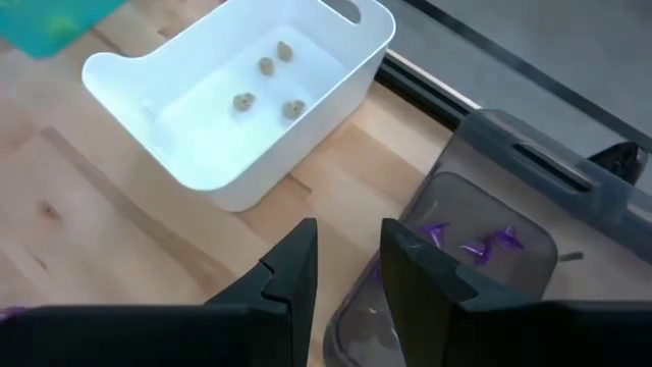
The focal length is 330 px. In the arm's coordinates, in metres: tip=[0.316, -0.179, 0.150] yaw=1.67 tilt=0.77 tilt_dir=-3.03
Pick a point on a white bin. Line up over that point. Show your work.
White bin: at (227, 151)
Going straight down, the gripper lands at: (340, 286)
Gap right in the image ≈ -0.096 m
Gap up in the image ≈ 0.110 m
Image right, in the arm's axes = (cos(yaw), sin(yaw)) = (cos(1.67), sin(1.67)) = (-0.099, 0.995)
Image up, in the arm's axes = (-sin(yaw), cos(yaw)) = (-0.995, -0.099)
Move = gap right × image right + gap up × image up = -0.096 × (-0.099, 0.995) + 0.110 × (-0.995, -0.099) = (-0.100, -0.106) m
Target = tip + move = (0.316, -0.179) + (-0.100, -0.106) = (0.216, -0.285) m
Length of the move = √((-0.100)² + (-0.106)²) = 0.146 m
Lined up before moving (within 0.02 m)? 0.146 ≥ 0.02, so no
